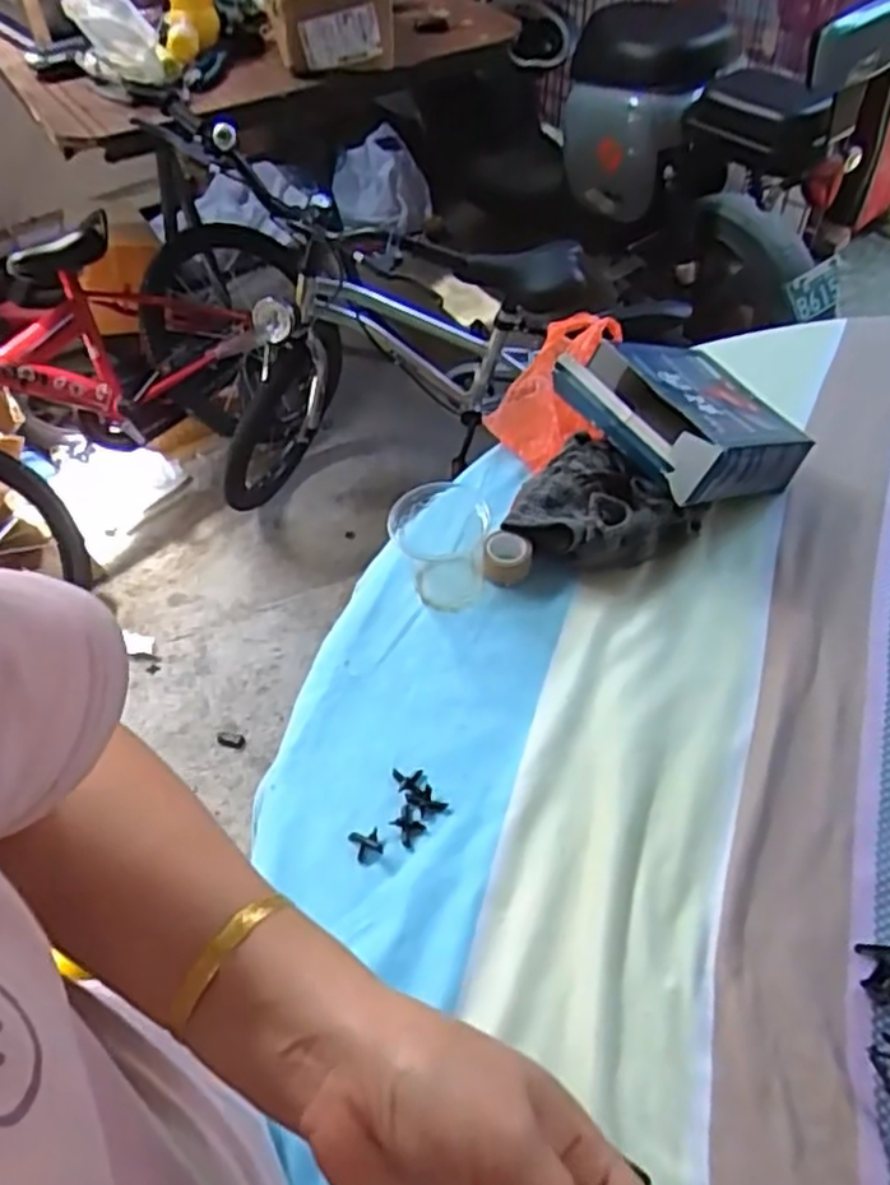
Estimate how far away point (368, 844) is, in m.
0.515
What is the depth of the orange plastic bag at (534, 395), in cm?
73.5
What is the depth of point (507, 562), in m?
0.621
